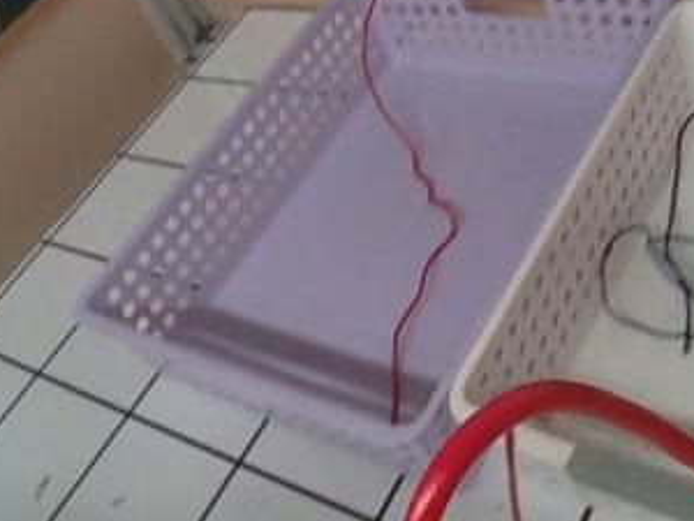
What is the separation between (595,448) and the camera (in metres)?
0.361

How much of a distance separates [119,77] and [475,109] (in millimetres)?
396

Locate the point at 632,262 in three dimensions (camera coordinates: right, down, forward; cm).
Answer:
(16.1, 0.1, 50.8)

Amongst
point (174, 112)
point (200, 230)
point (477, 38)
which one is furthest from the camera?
point (174, 112)

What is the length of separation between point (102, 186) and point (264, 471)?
348 mm

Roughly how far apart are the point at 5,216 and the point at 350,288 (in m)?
0.382

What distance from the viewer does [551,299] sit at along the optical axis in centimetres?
45.6

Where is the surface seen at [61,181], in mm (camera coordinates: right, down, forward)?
(-261, -72, 850)

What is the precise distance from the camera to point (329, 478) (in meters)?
0.502

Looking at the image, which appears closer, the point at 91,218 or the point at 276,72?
the point at 276,72

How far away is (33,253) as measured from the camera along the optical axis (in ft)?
2.463

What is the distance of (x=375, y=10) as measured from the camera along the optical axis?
0.691 meters

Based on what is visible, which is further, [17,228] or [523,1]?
[17,228]

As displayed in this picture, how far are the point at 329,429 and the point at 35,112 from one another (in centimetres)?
49.6

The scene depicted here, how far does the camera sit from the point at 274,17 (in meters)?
0.849

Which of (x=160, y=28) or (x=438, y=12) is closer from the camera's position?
(x=438, y=12)

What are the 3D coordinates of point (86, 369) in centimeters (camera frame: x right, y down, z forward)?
(-17.8, 7.4, 63.7)

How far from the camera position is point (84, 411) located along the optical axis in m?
0.610

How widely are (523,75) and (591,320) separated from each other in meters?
0.227

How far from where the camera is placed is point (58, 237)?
0.752 metres

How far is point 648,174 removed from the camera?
51.8 cm

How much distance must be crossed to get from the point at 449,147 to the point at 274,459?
0.813 feet

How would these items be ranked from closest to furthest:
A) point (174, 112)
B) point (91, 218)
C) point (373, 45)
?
point (373, 45) < point (91, 218) < point (174, 112)
